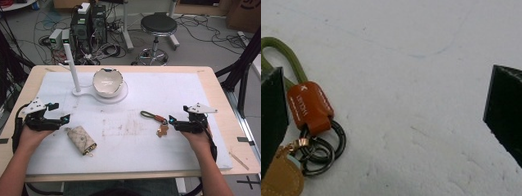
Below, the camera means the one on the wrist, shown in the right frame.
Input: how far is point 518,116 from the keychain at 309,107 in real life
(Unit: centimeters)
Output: 11.3 centimeters
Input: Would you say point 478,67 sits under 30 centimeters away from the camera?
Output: yes
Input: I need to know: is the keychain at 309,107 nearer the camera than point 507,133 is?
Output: no
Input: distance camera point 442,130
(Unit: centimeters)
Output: 16.8 centimeters
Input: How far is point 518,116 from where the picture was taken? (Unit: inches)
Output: 3.5 inches
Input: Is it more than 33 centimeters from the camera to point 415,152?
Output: no
